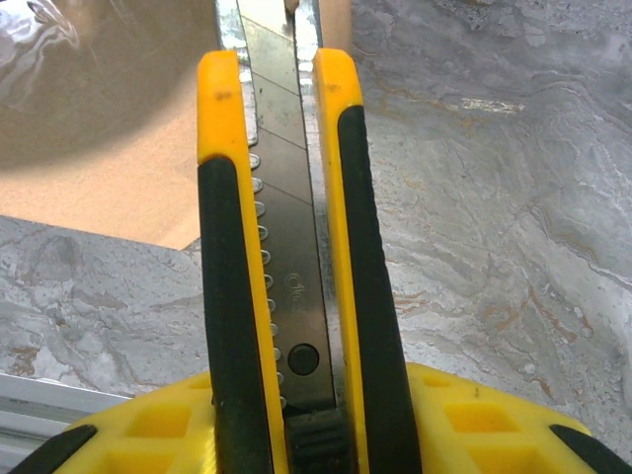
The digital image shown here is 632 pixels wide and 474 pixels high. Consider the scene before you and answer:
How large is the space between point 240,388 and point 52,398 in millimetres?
234

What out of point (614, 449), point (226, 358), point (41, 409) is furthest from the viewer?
point (41, 409)

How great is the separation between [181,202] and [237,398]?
19.2 centimetres

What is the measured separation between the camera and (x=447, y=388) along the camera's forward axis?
0.07 m

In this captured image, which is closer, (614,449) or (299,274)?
(299,274)

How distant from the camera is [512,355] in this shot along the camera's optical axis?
0.21 m

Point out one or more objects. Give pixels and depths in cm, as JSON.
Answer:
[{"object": "utility knife", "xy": [286, 227], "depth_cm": 7.3}]

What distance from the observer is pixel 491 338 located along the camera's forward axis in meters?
0.21

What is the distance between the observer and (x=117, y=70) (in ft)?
0.77

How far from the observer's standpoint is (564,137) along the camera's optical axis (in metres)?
0.22

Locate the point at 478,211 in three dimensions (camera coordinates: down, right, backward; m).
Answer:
(-0.015, 0.093, -0.223)

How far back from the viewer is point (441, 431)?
6.0cm

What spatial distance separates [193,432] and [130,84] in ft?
0.76

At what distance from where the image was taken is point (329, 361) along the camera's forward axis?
0.07 m

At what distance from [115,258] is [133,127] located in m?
0.08

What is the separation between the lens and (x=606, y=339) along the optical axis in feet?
0.68

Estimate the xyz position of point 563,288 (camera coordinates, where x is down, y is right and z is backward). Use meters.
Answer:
(0.029, 0.137, -0.213)

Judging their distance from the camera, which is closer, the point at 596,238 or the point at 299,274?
the point at 299,274
